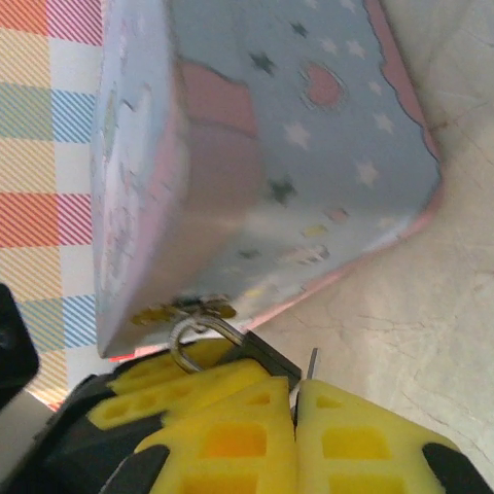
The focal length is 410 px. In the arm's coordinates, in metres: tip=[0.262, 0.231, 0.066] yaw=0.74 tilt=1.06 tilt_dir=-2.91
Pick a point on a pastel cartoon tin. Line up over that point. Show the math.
Pastel cartoon tin: at (272, 154)
Going straight down, the gripper lands at: (451, 360)
Gap right in the picture ≈ 0.003 m
Gap up in the picture ≈ 0.055 m
Picture right, in the arm's axes = (cos(yaw), sin(yaw)) = (cos(0.74), sin(0.74)) = (0.738, 0.674)
Picture up, in the arm's axes = (-sin(yaw), cos(yaw)) = (-0.674, 0.738)
Move = gap right × picture right + gap up × picture up = 0.003 × (0.738, 0.674) + 0.055 × (-0.674, 0.738) = (-0.035, 0.043) m
Target = tip + move = (0.262, 0.231) + (-0.035, 0.043) = (0.227, 0.274) m
Length of the move = √((-0.035)² + 0.043²) = 0.055 m
Lined up before the move (within 0.02 m)? 0.055 ≥ 0.02, so no
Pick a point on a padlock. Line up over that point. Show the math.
Padlock: at (269, 356)
Going straight down, the gripper lands at: (451, 360)
Gap right in the picture ≈ -0.053 m
Gap up in the picture ≈ -0.006 m
Picture right, in the arm's axes = (cos(yaw), sin(yaw)) = (cos(0.74), sin(0.74)) = (0.738, 0.674)
Picture up, in the arm's axes = (-sin(yaw), cos(yaw)) = (-0.674, 0.738)
Move = gap right × picture right + gap up × picture up = -0.053 × (0.738, 0.674) + (-0.006) × (-0.674, 0.738) = (-0.035, -0.040) m
Target = tip + move = (0.262, 0.231) + (-0.035, -0.040) = (0.227, 0.191) m
Length of the move = √((-0.035)² + (-0.040)²) = 0.053 m
Lined up before the move (within 0.02 m)? 0.053 ≥ 0.02, so no
